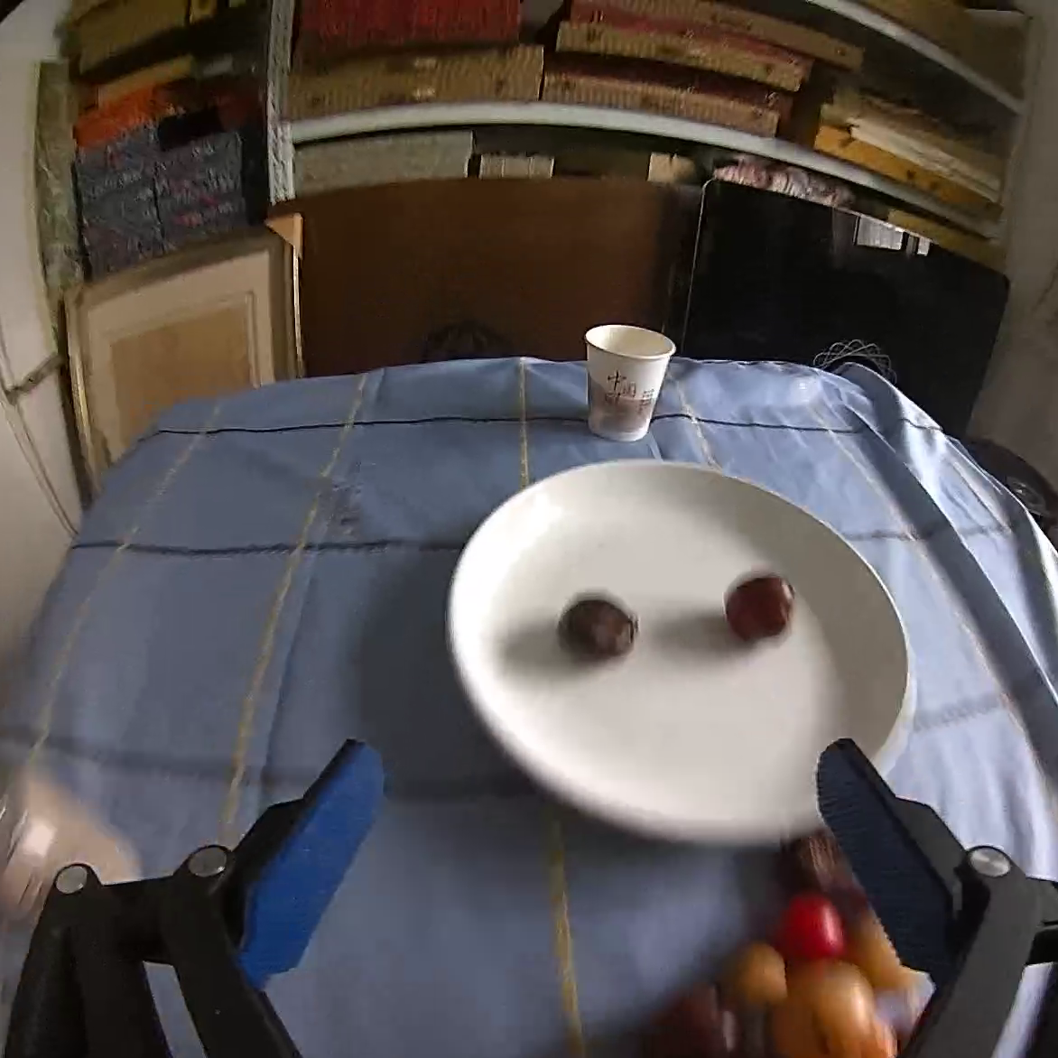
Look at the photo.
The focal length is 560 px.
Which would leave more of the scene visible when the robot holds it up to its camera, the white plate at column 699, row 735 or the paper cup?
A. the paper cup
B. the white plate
A. the paper cup
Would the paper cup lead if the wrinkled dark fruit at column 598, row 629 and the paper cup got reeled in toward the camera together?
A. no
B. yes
A. no
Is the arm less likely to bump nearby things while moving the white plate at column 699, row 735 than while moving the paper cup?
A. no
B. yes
A. no
